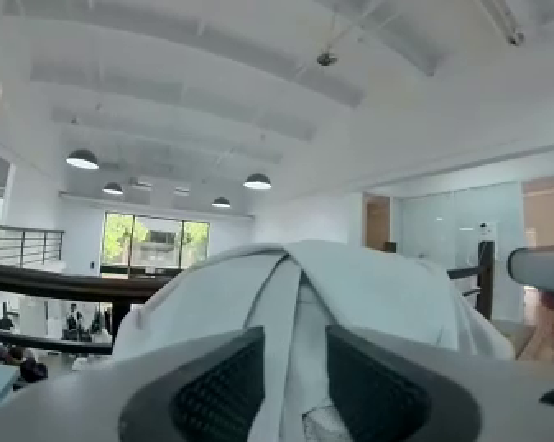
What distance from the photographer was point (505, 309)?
3.27 meters

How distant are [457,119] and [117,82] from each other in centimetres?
544.3

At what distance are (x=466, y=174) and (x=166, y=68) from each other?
544.9 cm

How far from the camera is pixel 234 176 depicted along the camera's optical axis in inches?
297.60

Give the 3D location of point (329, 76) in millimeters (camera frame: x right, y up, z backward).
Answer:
(824, 2327, -3515)

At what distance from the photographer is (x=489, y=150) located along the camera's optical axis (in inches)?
85.32

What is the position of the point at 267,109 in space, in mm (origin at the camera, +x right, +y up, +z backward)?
(-211, 2154, -4472)

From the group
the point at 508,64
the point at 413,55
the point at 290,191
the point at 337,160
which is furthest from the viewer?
the point at 290,191

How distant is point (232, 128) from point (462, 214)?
203.65 inches

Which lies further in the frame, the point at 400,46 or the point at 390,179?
the point at 390,179

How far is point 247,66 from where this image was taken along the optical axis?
11.165 feet

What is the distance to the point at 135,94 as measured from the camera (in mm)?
3821

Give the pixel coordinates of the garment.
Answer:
(309, 405)

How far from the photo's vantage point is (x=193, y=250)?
24.228 feet

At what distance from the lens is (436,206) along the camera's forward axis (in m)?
4.71

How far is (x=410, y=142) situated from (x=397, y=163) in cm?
38.4

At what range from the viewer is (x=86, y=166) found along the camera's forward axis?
363.5cm

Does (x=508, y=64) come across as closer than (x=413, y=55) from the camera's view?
Yes
